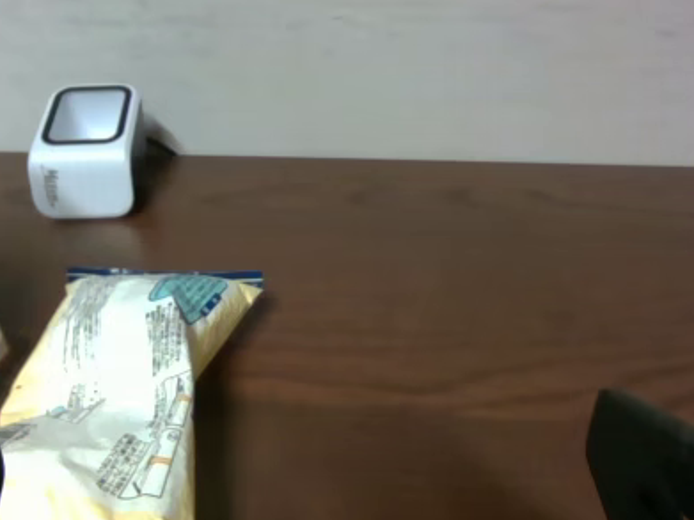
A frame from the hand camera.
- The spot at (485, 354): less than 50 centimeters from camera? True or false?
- true
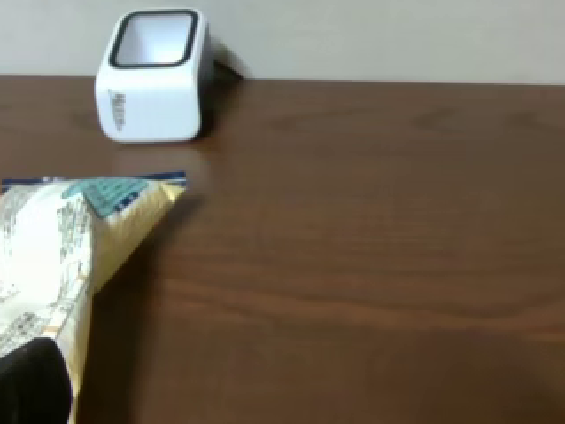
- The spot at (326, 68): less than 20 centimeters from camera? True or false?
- false
